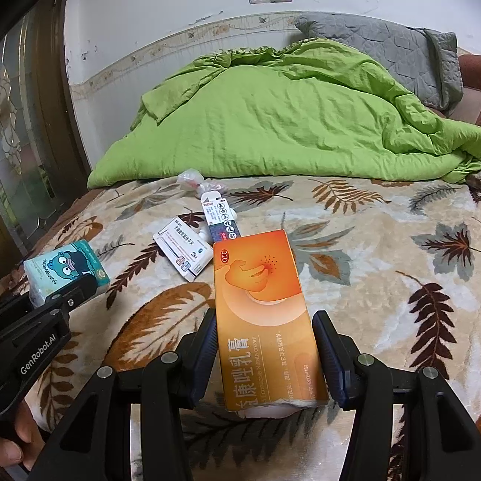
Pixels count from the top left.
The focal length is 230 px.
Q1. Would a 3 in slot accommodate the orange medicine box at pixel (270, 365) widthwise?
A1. Yes.

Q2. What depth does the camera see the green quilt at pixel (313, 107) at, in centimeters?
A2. 51.6 cm.

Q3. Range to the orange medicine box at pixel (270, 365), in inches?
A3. 3.7 in.

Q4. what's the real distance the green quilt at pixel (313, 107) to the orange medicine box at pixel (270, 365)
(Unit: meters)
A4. 0.633 m.

